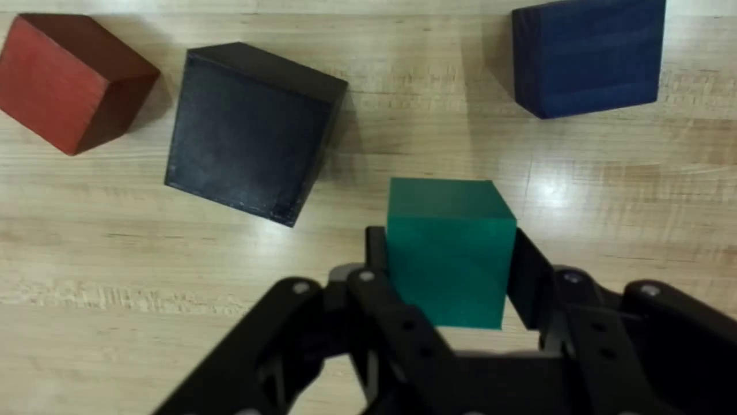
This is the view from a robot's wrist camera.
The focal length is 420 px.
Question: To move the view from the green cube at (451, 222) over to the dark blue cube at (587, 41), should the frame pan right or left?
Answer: right

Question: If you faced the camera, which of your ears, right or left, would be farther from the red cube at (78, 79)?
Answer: left

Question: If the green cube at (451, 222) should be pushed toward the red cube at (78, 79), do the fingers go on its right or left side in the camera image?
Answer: right

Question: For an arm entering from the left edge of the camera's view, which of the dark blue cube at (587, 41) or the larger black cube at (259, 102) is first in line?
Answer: the larger black cube

